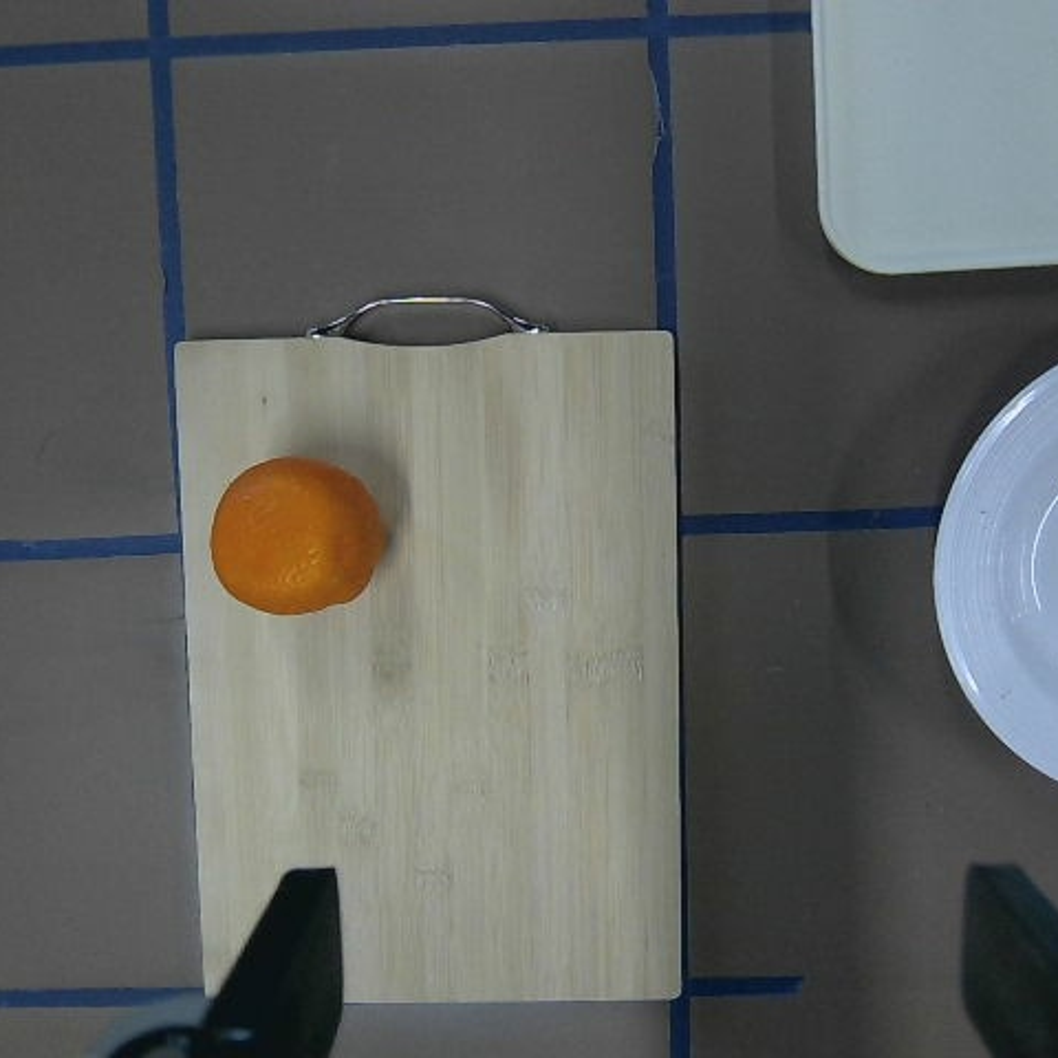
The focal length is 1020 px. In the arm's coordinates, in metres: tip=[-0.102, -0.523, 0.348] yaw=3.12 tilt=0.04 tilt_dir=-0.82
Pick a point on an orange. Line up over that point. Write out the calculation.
Orange: at (298, 527)
Going straight down, the gripper lands at: (606, 595)
Offset right in the image: about -0.134 m
Offset up in the image: about 0.038 m
Image right, in the arm's axes = (cos(yaw), sin(yaw)) = (cos(3.12), sin(3.12)) = (-1.000, 0.022)
Image up, in the arm's axes = (-sin(yaw), cos(yaw)) = (-0.022, -1.000)
Move = offset right * image right + offset up * image up = -0.134 * (-1.000, 0.022) + 0.038 * (-0.022, -1.000) = (0.133, -0.041) m
Goal = tip + move = (-0.102, -0.523) + (0.133, -0.041) = (0.031, -0.564) m
Length of the move = sqrt(0.133^2 + (-0.041)^2) = 0.139 m
Lined up before the move (within 0.02 m)? 0.139 >= 0.02, so no
